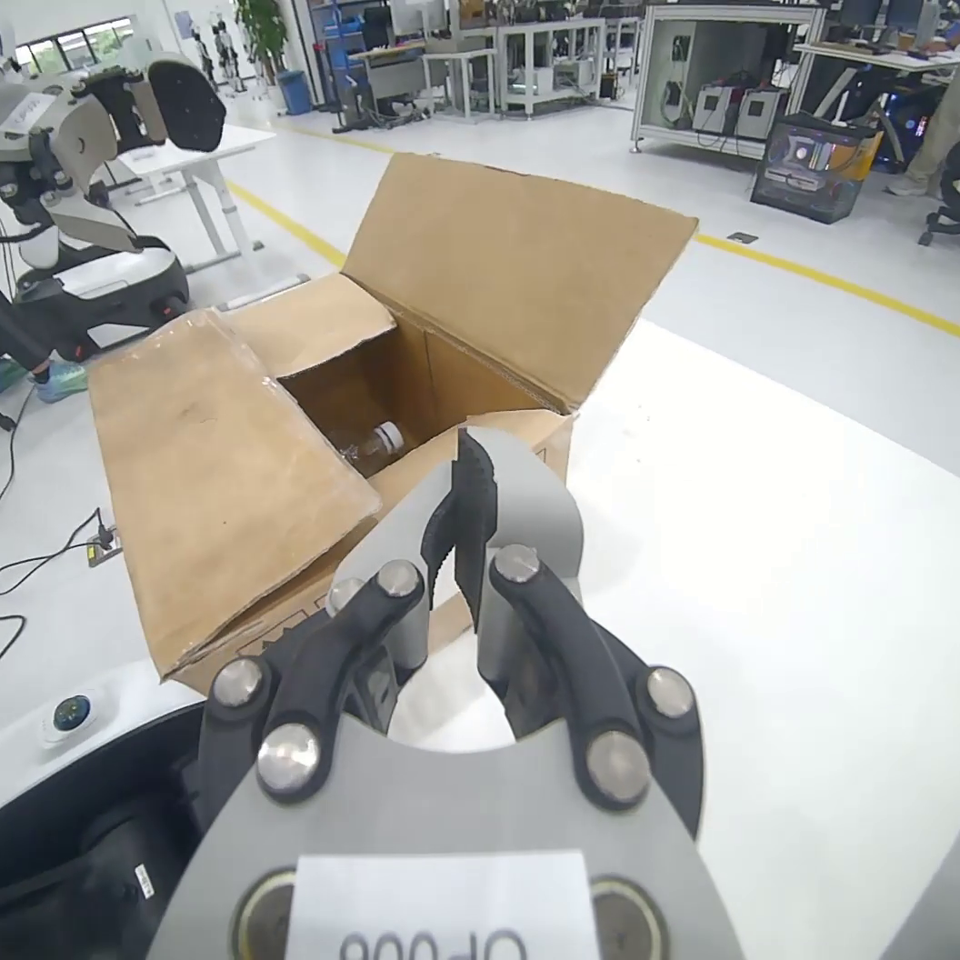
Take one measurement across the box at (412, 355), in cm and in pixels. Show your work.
Actual size ≈ 36.0 cm
Opposite edges: (119, 531), (659, 208)
Size in the image = √((659 − 119)² + (531 − 208)²) = 629 px
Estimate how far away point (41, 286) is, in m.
1.50
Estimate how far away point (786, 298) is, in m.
1.72
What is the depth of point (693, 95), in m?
2.86
